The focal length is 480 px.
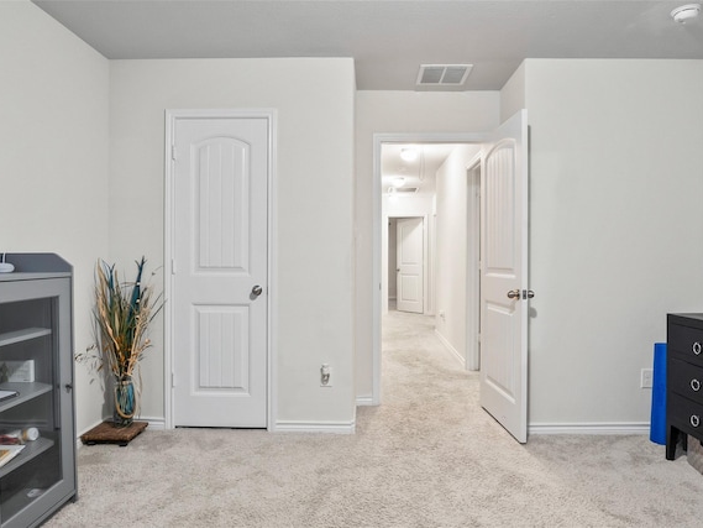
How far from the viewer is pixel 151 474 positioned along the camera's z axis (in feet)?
8.12

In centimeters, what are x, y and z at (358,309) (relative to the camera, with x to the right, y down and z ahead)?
(6, 35, 367)

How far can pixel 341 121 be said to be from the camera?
3.07 metres

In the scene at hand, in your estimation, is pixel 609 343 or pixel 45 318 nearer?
pixel 45 318

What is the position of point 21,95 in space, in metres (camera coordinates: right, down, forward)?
(-1.64, -0.84, 2.39)

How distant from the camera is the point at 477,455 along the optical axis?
106 inches

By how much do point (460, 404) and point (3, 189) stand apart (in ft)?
10.5

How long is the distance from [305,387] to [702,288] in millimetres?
2657

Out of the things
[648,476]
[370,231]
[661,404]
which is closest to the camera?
[648,476]

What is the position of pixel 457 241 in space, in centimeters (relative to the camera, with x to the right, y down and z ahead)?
(121, -25, 539)

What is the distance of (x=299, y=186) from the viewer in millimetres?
3090

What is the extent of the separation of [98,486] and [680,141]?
392cm

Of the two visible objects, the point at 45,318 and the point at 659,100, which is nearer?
the point at 45,318

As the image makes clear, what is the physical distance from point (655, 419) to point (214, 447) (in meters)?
2.68

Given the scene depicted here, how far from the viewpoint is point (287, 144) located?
3088mm

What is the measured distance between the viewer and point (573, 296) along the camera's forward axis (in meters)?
3.08

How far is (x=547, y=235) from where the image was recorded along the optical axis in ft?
10.1

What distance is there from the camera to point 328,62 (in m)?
3.07

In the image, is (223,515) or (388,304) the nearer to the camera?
(223,515)

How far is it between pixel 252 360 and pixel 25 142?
5.68 ft

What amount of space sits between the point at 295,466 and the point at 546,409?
1.66m

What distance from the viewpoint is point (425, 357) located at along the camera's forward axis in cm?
547

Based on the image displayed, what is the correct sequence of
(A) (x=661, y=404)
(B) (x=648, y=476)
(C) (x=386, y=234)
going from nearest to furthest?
1. (B) (x=648, y=476)
2. (A) (x=661, y=404)
3. (C) (x=386, y=234)
